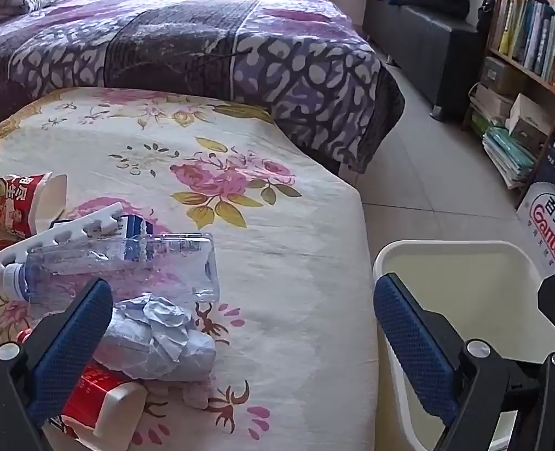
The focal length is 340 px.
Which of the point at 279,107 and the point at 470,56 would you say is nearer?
the point at 279,107

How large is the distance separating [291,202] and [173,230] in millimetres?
128

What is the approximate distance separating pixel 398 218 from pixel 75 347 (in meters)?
0.777

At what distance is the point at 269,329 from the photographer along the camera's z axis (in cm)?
25.5

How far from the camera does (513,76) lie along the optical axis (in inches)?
34.83

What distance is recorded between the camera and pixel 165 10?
705mm

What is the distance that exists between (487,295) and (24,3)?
198.5cm

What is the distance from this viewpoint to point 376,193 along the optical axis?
2.737 ft

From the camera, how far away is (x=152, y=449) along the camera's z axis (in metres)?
0.175

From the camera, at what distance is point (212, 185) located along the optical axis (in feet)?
1.212

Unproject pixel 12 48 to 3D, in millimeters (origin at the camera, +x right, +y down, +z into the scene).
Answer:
(-643, -420, 548)

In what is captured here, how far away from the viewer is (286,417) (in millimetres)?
206

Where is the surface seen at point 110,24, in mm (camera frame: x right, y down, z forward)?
(-371, -449, 593)

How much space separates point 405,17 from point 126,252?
5.582ft

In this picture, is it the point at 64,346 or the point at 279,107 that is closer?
the point at 64,346

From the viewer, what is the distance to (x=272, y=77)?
0.560m

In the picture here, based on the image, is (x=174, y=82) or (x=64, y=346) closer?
(x=64, y=346)

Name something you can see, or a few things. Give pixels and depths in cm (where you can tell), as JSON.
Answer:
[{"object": "crumpled paper wad", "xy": [157, 335], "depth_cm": 18.9}, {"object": "floral cloth", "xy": [278, 209], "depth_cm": 35.3}, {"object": "purple patterned cover", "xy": [168, 45], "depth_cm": 54.4}, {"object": "clear plastic bottle", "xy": [141, 264]}, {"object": "red noodle cup", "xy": [15, 204], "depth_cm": 26.0}]
